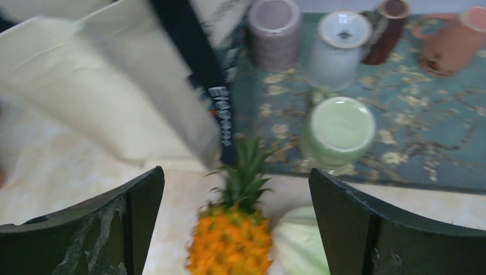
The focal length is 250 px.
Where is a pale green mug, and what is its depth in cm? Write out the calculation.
Pixel: (338, 129)
Endpoints: (306, 125), (371, 143)
Size in the image = √((371 - 306)² + (143 - 125)²) = 67 px
Physical size ≈ 7.8 cm
Distance = focal length · physical size / size in the image = 250 · 7.8 / 67 = 29.1 cm
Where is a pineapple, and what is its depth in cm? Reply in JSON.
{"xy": [232, 238], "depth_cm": 26.3}
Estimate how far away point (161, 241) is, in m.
0.36
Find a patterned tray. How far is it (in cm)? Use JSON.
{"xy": [424, 143], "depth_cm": 36.7}
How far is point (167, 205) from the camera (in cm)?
38.0
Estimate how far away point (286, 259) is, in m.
0.29
